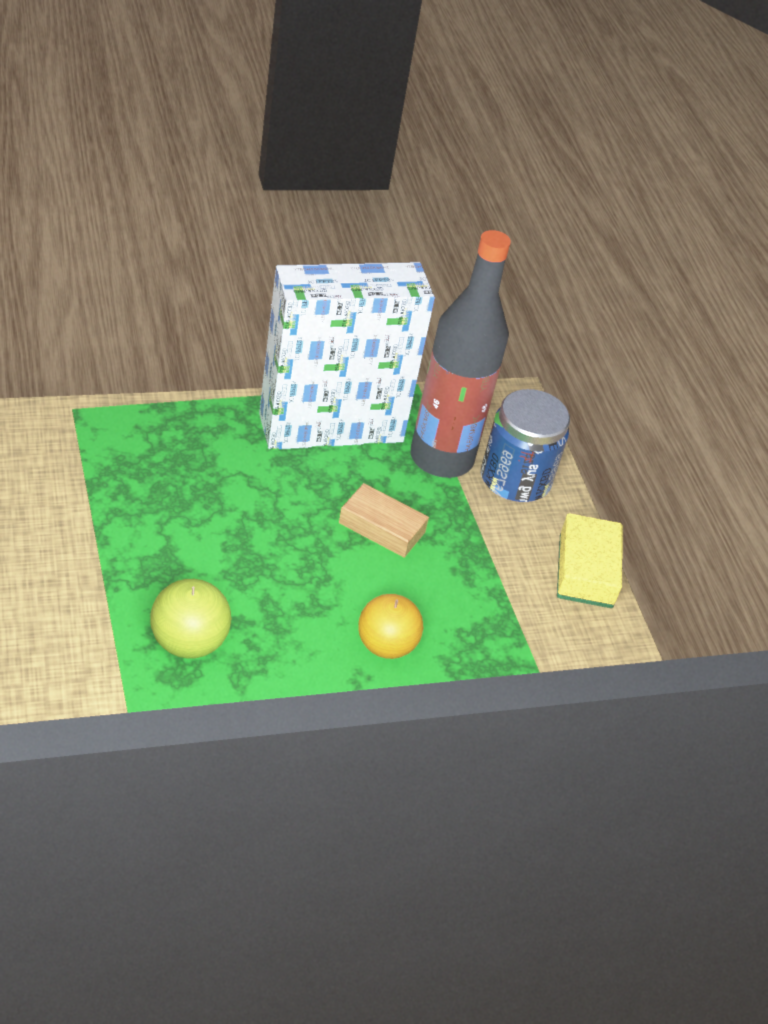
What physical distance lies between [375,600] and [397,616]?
0.103ft

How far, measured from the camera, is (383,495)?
5.034ft

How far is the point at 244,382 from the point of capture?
2717 millimetres

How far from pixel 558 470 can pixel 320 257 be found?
1507mm

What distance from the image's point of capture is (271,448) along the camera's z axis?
1.59m

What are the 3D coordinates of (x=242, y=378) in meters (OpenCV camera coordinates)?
(-0.272, -0.257, 2.724)

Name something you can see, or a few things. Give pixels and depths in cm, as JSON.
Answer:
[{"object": "bottle", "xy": [463, 368], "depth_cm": 149.2}, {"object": "sponge", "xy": [590, 561], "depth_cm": 150.1}]

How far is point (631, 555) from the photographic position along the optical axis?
2.55 m

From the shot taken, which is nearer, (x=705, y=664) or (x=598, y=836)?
(x=705, y=664)

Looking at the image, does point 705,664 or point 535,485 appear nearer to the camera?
point 705,664

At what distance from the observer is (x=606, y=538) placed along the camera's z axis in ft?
5.01

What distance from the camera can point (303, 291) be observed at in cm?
146.0

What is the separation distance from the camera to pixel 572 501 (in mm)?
1614

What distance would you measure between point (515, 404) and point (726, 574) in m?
1.13

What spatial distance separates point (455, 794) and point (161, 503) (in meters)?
0.85

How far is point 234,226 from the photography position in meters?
3.06

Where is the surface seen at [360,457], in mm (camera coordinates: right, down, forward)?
(-27, -62, 1609)

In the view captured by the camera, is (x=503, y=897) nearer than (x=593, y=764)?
No
